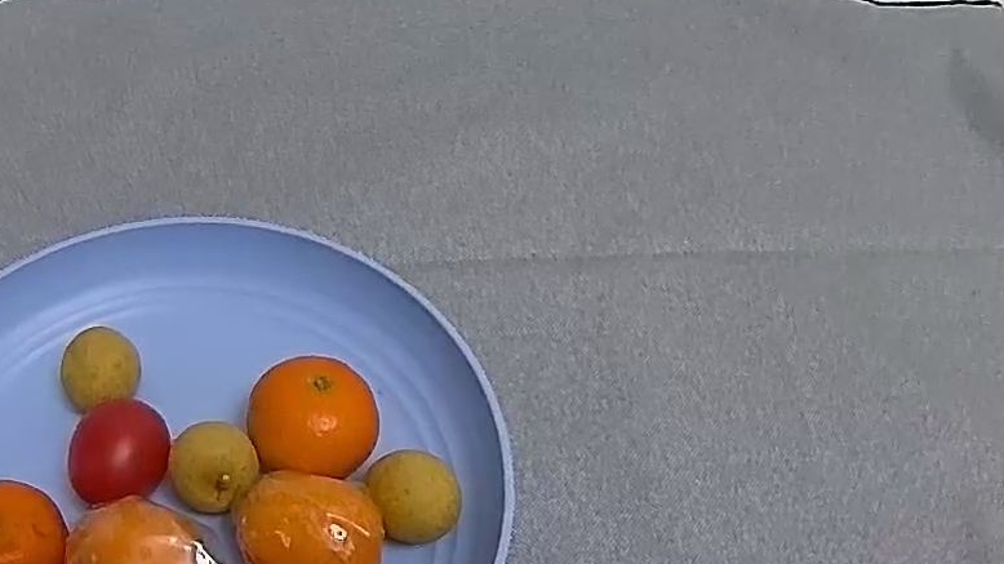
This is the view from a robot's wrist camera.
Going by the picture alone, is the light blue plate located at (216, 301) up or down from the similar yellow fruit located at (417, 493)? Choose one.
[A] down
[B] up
[B] up

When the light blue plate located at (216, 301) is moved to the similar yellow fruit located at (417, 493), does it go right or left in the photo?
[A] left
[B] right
[B] right

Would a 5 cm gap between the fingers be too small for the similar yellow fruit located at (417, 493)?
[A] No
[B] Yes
[A] No

